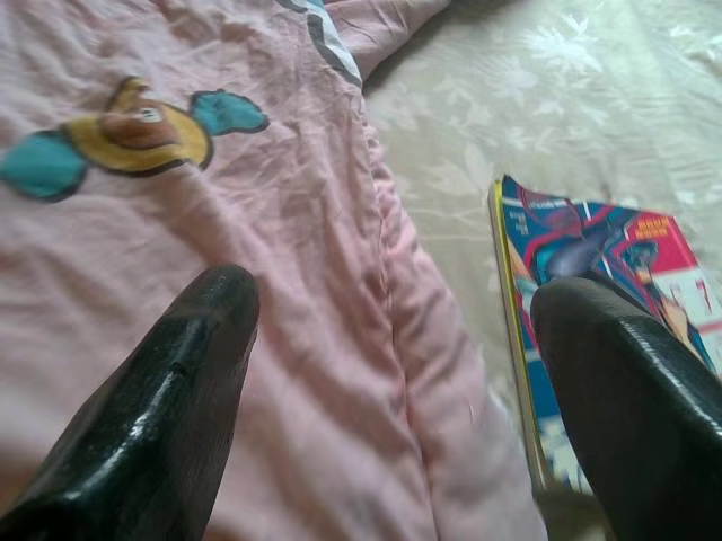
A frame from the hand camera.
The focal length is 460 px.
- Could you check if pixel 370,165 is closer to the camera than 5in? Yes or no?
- no
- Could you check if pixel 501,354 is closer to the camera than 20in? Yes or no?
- yes
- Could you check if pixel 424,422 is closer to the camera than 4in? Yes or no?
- no
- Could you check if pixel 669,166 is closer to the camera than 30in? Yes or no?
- yes
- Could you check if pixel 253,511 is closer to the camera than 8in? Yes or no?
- yes
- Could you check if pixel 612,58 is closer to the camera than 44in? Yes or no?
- yes
